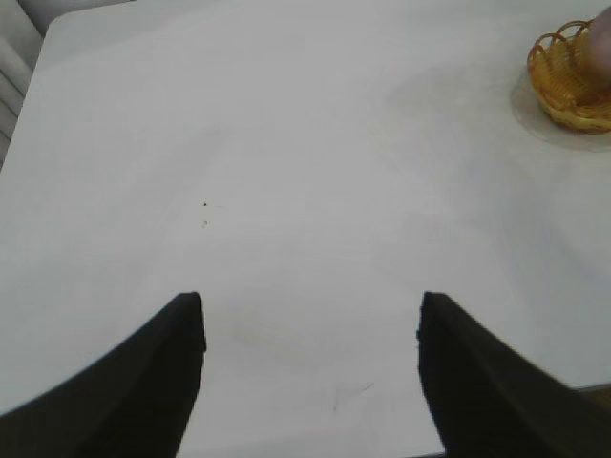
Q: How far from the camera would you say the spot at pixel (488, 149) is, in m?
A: Estimated at 0.446 metres.
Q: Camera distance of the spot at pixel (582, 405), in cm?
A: About 7.5 centimetres.
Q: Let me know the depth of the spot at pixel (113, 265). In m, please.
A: Close to 0.409 metres.
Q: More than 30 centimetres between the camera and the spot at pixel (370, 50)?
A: yes
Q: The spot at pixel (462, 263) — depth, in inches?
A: The depth is 15.1 inches.
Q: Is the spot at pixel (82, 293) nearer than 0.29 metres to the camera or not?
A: no
